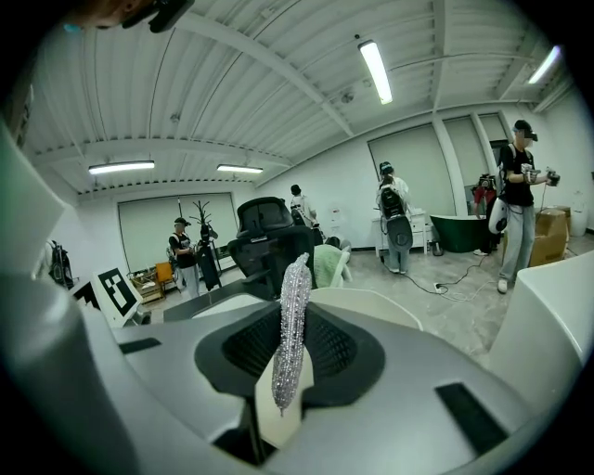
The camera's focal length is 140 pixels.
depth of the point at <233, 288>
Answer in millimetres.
691 millimetres
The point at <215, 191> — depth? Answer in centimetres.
399.7 centimetres
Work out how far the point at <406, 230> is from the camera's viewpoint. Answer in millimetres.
1476 millimetres
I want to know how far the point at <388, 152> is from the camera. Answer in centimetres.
247.6 centimetres
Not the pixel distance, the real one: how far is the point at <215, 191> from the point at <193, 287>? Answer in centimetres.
313.3 centimetres
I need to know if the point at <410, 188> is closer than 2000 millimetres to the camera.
no
